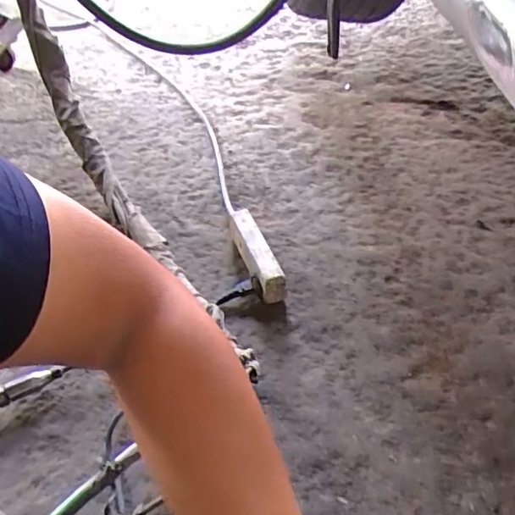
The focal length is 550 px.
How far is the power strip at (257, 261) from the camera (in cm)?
81.4
